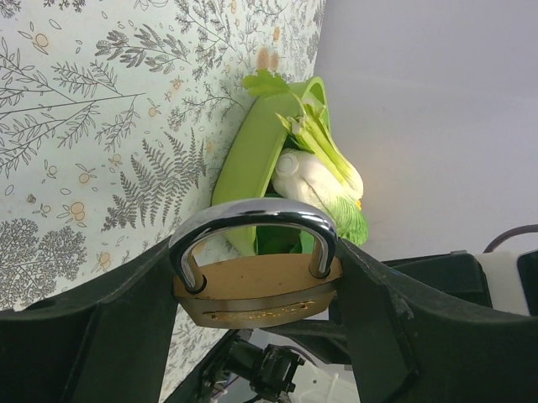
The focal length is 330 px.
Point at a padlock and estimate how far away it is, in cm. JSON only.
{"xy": [266, 290], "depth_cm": 12.7}
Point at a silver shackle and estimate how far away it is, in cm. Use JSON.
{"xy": [223, 217], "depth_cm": 9.7}
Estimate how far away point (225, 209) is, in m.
0.099
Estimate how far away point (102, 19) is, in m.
0.234
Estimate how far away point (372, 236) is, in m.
0.759
